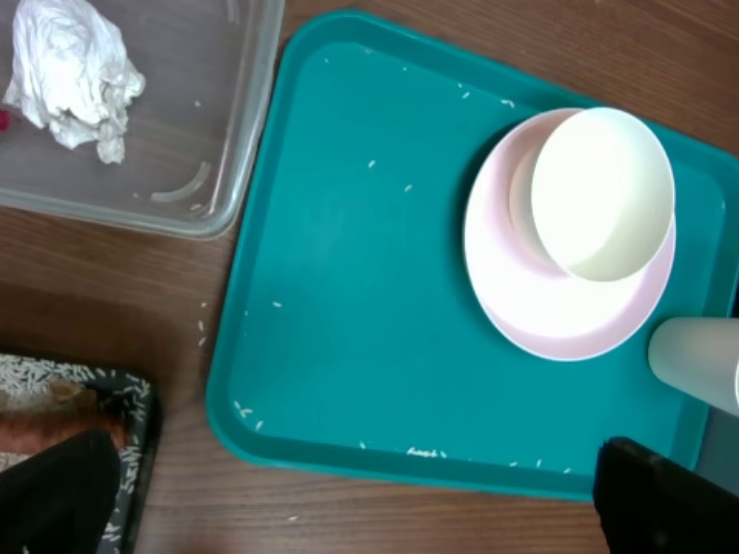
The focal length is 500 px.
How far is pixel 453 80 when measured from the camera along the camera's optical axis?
358mm

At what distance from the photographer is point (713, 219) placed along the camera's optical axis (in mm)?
436

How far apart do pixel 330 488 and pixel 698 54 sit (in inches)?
18.15

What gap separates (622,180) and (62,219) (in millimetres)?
389

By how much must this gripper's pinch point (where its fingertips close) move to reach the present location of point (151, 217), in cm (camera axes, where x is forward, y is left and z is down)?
(19.7, 12.6, -6.9)

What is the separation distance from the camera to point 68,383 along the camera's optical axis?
0.964 ft

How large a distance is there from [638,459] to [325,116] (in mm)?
294

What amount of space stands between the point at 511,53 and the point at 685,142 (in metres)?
0.163

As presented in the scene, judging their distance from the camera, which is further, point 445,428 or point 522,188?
point 445,428

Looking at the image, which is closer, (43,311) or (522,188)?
(43,311)

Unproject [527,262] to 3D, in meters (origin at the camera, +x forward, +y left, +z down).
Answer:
(0.380, -0.119, -0.011)

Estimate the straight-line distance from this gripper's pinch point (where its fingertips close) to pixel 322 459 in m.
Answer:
0.265

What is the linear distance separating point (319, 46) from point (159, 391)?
247 millimetres

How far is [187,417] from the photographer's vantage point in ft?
1.061

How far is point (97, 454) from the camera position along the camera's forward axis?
0.087 metres

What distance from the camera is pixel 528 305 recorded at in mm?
383

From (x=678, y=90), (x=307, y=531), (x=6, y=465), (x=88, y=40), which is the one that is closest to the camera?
(x=88, y=40)

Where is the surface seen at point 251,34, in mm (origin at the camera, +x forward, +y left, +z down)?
(314, 75, -153)

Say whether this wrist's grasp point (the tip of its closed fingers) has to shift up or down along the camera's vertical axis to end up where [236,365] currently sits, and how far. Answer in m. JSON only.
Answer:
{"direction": "down", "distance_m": 0.024}

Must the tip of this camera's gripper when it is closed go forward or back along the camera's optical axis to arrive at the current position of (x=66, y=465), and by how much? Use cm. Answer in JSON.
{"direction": "back", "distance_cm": 1.7}

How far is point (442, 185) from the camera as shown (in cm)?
36.0

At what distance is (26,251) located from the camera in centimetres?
29.1

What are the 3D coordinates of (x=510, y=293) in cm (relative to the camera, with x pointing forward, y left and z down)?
(37.6, -10.5, 1.2)

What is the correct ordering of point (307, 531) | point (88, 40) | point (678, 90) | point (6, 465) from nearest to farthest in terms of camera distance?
point (88, 40), point (6, 465), point (307, 531), point (678, 90)

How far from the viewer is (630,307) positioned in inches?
15.94

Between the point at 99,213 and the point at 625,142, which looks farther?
the point at 625,142

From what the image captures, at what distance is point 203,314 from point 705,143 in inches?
17.08
